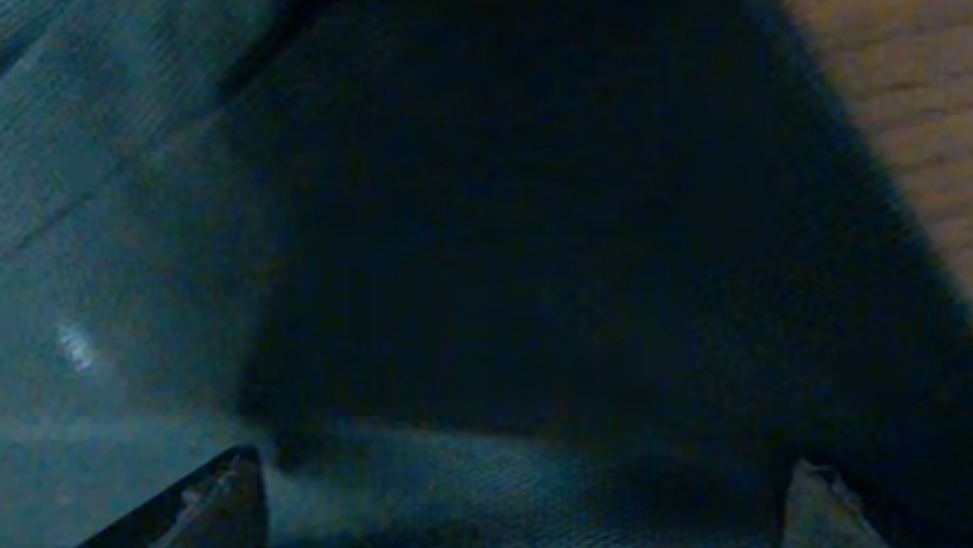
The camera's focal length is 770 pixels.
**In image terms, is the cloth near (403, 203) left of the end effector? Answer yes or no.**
yes

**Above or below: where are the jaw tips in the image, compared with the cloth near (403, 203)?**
In the image, the jaw tips are below the cloth near (403, 203).

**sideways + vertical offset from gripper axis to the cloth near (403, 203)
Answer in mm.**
Aligning the claw with the cloth near (403, 203) in the gripper frame takes 16 millimeters left and 35 millimeters up.

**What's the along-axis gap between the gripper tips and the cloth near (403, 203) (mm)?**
Only counting the approach direction, the cloth near (403, 203) is forward of the fingertip plane by 15 millimeters.

